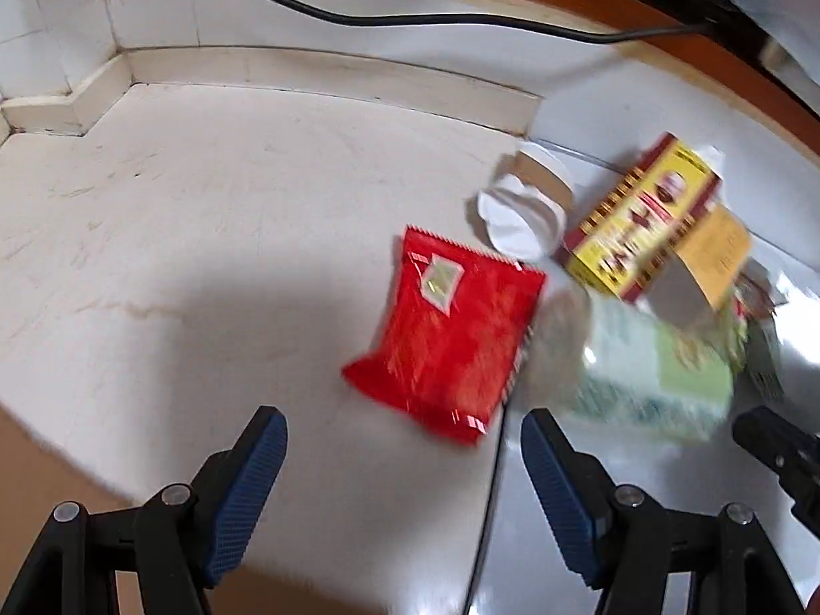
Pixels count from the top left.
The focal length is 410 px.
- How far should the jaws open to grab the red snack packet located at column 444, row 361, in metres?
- roughly 0.071 metres
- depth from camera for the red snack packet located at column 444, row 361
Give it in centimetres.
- Close to 20.7 centimetres.
